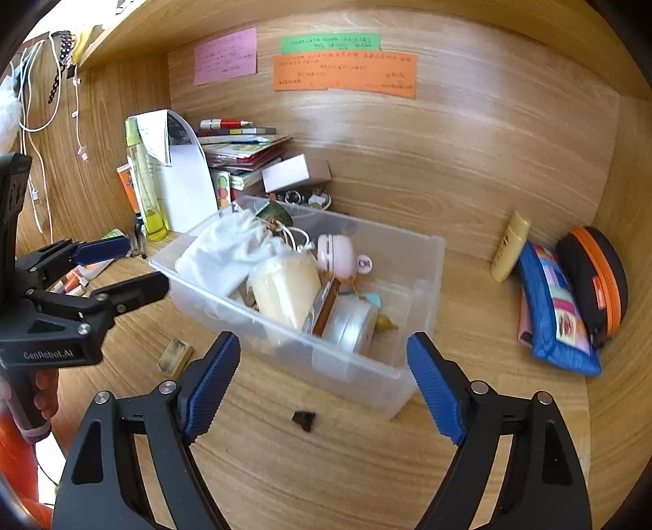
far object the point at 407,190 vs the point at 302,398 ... the point at 407,190
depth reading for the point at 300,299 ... 19 cm
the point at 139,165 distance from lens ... 29 cm
